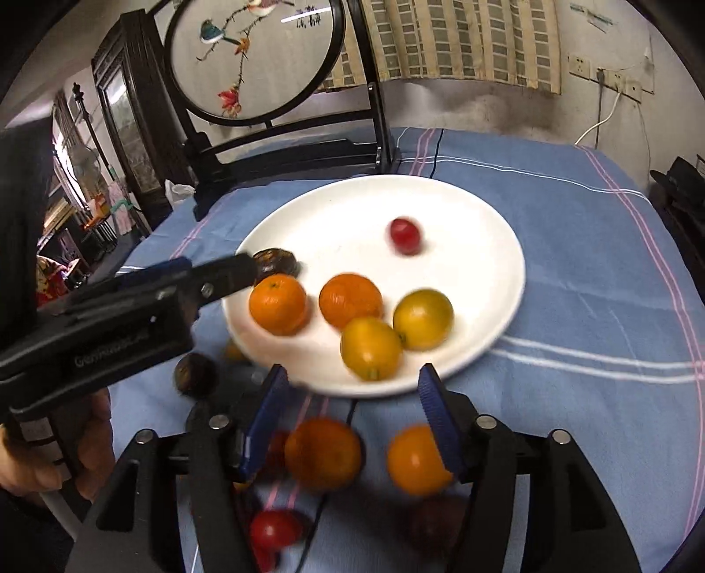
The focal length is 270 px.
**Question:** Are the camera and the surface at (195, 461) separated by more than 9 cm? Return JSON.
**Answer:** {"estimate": false}

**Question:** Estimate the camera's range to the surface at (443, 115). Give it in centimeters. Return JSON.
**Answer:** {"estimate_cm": 78.4}

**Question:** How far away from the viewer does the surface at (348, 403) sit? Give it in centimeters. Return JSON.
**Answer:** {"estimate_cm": 16.7}

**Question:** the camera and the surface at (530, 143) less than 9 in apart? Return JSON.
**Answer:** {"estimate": false}

